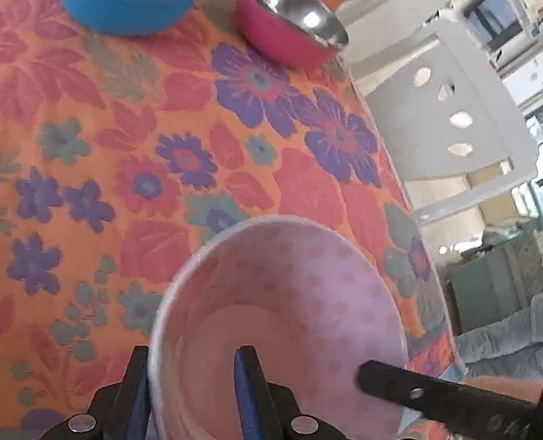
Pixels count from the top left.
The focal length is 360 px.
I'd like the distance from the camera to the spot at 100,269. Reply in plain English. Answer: The camera is 6.0 inches from the spot at 100,269.
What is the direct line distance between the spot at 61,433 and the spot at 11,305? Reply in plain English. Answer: Straight line: 3.6 inches.
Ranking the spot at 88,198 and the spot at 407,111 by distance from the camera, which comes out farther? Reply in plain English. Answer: The spot at 407,111 is the more distant one.
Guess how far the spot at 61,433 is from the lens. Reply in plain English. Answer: I'd say 2.3 inches.
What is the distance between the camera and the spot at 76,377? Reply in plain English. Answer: Roughly 4.9 inches from the viewpoint.
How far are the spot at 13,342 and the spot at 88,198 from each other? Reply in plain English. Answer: Looks like 3.2 inches.
